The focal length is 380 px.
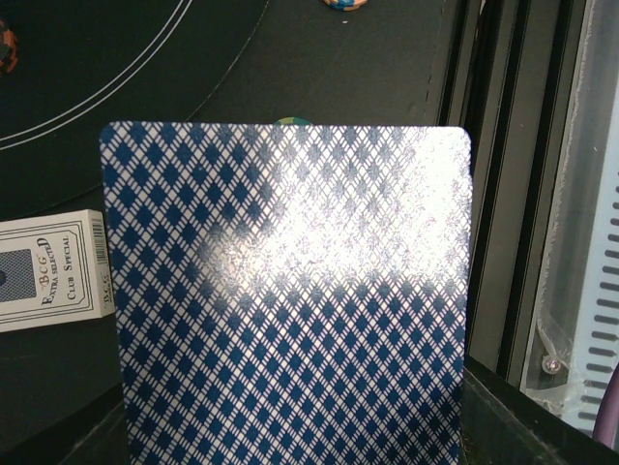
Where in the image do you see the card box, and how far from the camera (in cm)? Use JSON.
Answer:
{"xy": [53, 271], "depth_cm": 22.1}

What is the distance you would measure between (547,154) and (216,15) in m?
0.242

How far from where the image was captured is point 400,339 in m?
0.071

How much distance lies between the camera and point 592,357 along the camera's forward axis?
25.3 centimetres

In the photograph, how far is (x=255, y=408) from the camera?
0.224ft

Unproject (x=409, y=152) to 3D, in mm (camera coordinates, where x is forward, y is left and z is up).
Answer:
(68, -18, 15)

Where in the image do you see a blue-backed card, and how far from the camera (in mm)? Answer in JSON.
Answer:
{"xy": [290, 291], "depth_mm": 67}

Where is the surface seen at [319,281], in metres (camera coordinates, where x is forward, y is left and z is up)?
(0.067, -0.002, -0.008)

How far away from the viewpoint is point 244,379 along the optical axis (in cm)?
6.7

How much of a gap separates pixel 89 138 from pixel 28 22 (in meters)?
0.084

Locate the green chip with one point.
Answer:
(293, 120)

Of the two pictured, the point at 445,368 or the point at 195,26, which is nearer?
the point at 445,368

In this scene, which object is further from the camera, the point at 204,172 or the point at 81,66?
the point at 81,66

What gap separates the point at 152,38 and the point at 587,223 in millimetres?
316

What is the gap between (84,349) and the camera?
0.784ft

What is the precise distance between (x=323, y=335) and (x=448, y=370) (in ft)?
0.087

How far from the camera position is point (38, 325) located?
0.219 meters

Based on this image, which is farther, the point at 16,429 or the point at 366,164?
the point at 16,429

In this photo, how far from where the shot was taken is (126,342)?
64mm

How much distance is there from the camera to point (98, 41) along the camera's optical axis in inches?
9.61
